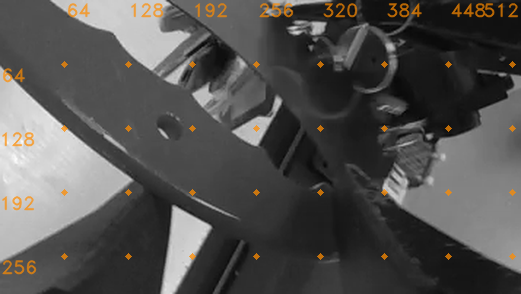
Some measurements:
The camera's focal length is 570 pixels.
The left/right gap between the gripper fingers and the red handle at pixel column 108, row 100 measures 3 cm to the left.
